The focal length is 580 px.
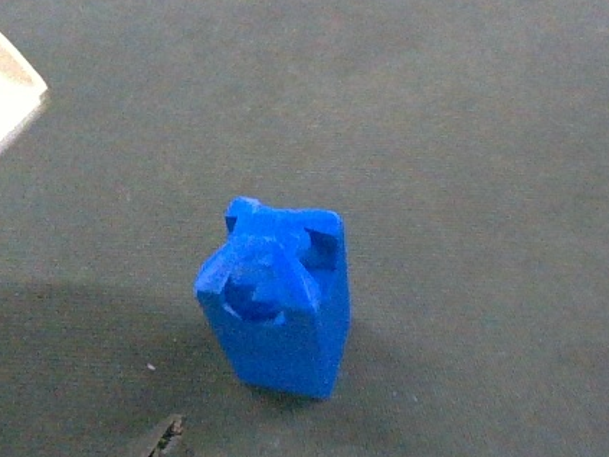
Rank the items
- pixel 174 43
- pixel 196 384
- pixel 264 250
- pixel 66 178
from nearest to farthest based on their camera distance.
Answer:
pixel 264 250 < pixel 196 384 < pixel 66 178 < pixel 174 43

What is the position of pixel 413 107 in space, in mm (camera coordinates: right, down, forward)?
(72, -79, 377)

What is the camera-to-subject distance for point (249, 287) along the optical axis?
0.20m

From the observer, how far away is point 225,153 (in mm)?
363

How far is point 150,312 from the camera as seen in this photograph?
29.4 cm

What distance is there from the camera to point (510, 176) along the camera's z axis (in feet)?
1.09

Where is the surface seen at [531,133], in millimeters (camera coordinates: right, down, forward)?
(144, -60, 355)

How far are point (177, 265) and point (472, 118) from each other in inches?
8.06

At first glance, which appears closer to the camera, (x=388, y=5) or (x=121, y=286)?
(x=121, y=286)

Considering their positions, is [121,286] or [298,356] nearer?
[298,356]

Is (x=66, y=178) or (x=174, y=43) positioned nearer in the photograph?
(x=66, y=178)

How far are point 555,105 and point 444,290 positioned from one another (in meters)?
0.17

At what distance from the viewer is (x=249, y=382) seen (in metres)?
0.25

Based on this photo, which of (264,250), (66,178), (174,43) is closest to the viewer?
(264,250)

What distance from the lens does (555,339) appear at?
0.26 m

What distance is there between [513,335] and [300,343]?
0.381 ft

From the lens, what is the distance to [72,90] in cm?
41.6

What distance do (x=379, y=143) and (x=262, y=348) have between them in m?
0.18

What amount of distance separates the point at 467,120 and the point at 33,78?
243mm

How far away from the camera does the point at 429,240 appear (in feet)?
1.01

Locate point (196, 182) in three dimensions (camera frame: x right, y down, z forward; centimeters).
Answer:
(-6.2, -2.6, 34.9)

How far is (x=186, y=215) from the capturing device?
333mm

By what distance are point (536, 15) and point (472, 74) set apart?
9.4cm
